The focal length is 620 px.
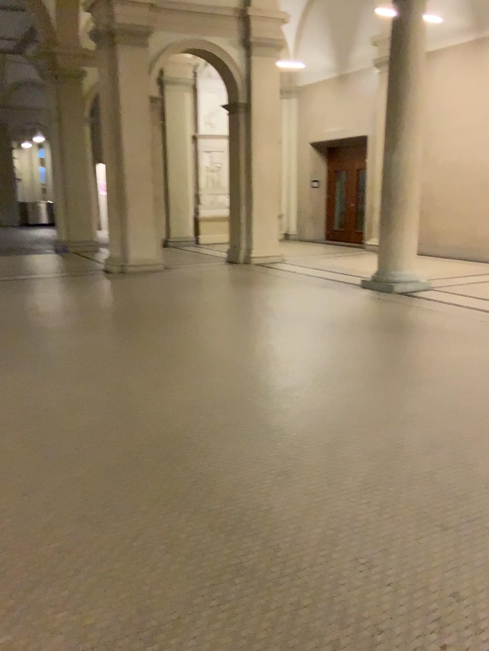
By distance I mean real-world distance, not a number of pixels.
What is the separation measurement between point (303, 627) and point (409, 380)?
303cm

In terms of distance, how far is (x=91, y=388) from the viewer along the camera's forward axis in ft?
15.8

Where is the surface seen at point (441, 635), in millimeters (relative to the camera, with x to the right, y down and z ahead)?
(671, 1061, 2131)

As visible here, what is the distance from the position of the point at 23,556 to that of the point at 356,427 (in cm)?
218

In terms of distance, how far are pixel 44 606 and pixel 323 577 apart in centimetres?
107

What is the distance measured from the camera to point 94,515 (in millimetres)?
2925

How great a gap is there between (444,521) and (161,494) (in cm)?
135

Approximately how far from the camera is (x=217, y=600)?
7.59 feet

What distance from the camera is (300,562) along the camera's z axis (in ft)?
8.38

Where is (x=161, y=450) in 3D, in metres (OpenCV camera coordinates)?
(-0.49, 0.74, 3.67)

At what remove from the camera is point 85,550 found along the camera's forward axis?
8.64 feet

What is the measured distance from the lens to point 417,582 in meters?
2.42

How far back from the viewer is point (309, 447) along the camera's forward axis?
145 inches

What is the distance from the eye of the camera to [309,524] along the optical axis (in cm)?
285

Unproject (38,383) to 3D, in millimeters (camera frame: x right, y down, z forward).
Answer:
(-1644, 463, 4944)

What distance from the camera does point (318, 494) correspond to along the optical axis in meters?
3.12
